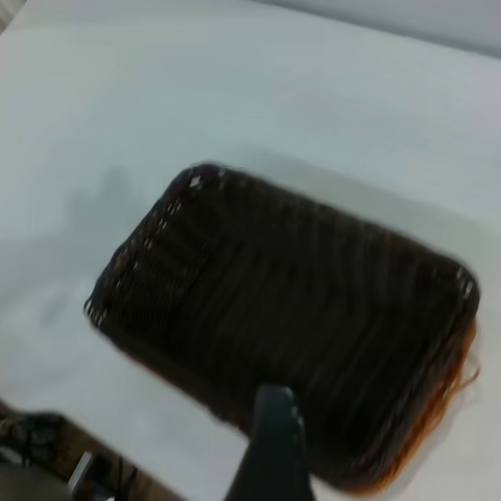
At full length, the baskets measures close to 323 mm.
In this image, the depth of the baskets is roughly 640 mm.
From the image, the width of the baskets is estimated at 204 mm.
